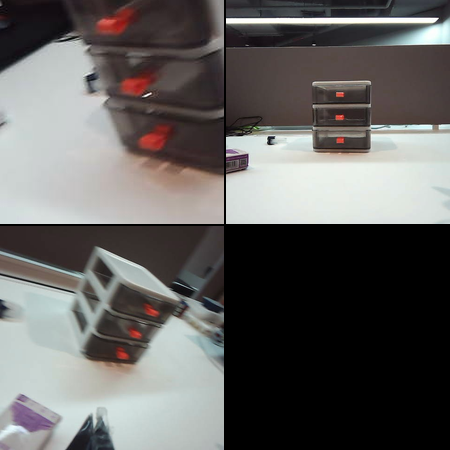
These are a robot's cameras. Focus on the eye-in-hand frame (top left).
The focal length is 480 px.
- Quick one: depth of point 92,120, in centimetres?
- The depth is 53.0cm.
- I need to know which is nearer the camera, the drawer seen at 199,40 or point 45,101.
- That's the drawer seen at 199,40.
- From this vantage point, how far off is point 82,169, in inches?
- The depth is 17.4in.
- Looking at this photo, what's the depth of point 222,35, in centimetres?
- It's 32.1cm away.
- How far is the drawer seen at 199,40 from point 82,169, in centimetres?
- 18.1cm
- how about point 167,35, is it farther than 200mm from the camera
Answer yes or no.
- yes
